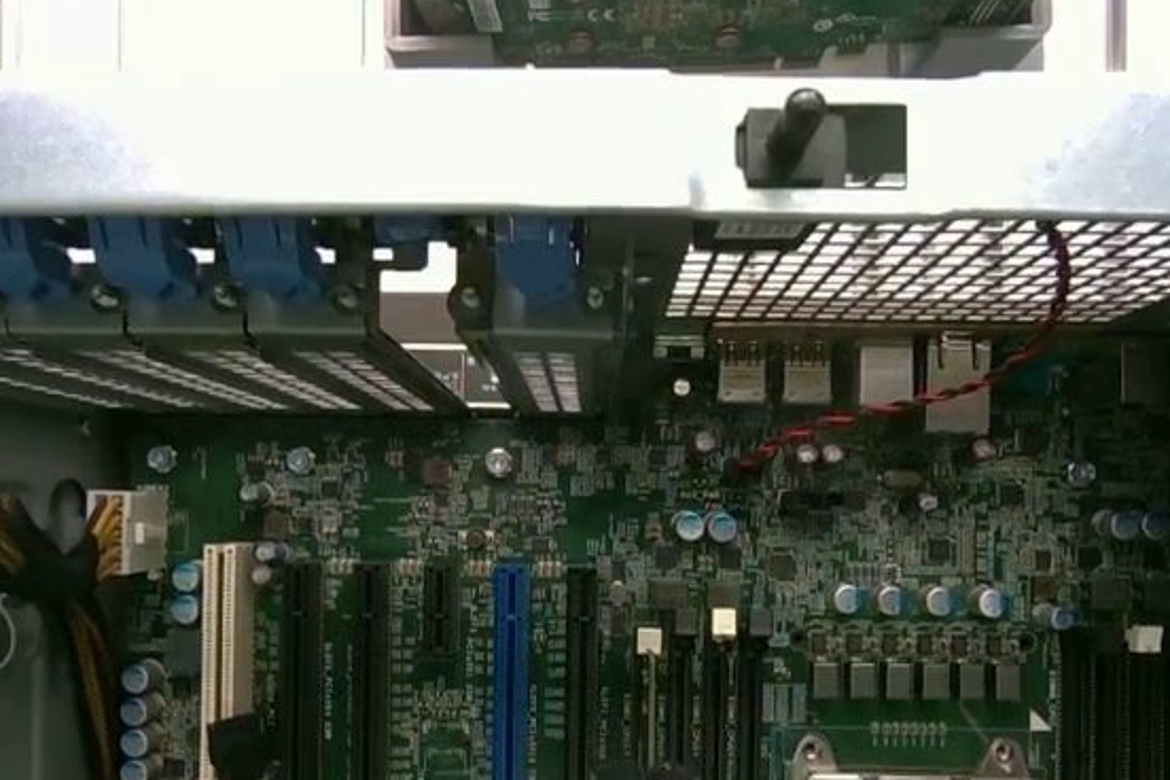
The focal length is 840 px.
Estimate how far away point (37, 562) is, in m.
0.186
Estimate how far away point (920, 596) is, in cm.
24.2
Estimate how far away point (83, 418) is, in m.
0.237
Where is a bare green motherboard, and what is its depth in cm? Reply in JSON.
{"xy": [675, 28], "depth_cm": 22.6}
